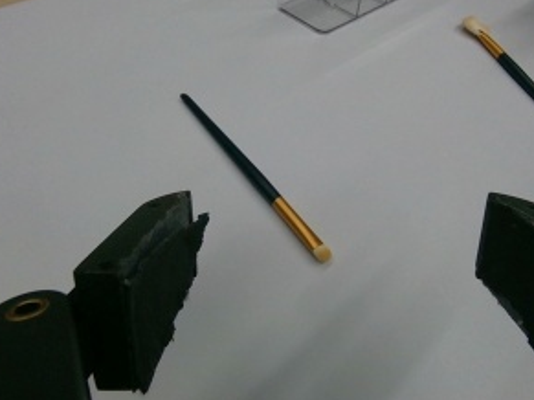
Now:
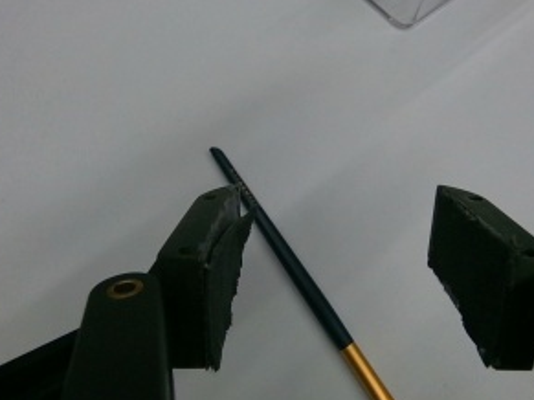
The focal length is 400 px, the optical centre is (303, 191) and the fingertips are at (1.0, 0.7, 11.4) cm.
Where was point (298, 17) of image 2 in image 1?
[248, 30]
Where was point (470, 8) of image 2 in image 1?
[371, 23]
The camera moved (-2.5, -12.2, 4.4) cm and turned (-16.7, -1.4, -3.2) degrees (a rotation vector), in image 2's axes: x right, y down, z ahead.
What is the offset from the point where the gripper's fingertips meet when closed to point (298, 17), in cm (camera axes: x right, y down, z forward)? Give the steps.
Same point in image 1: (248, 30)
Lens distortion: small
Corrected for the turn = (248, 30) rotated by (16.7, 1.4, 3.2) degrees = (263, -131)
Parallax in y = -131 - 17 = -148 px
Pixels from centre = -131 - 191 = -322 px
Depth = (focal length * move down - pixels from centre * move ahead) / parallax = (400 * (-12.2) - (-322) * 4.4) / (-148) = (-4880 - (-1416.8)) / (-148) = -3463.2 / (-148) = 23.4 cm
Right of the camera = (x - centre x) * depth / focal length = (298 - 303) * 23.4 / 400 = -0.3 cm
Down from the camera = (y - centre y) * depth / focal length = (17 - 191) * 23.4 / 400 = -10.2 cm
Offset = (right, down, depth) - fingertips = (-0.3, -10.2, 23.4) - (1.0, 0.7, 11.4) = (-1.3, -10.9, 12.0) cm
Would closing now pinch that exact spot? no
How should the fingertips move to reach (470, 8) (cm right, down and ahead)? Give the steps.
Same point in image 1: (371, 23)
Lens distortion: small
Corrected for the turn = (371, 23) rotated by (16.7, 1.4, 3.2) degrees = (410, -134)
Parallax in y = -134 - 8 = -142 px
Pixels from centre = -134 - 191 = -325 px
Depth = (focal length * move down - pixels from centre * move ahead) / parallax = (400 * (-12.2) - (-325) * 4.4) / (-142) = (-4880 - (-1430)) / (-142) = -3450 / (-142) = 24.3 cm
Right of the camera: about 10.3 cm
Down from the camera: about -11.2 cm
Offset = (right, down, depth) - fingertips = (10.3, -11.2, 24.3) - (1.0, 0.7, 11.4) = (9.3, -11.9, 12.9) cm
Would closing now pinch that exact spot? no
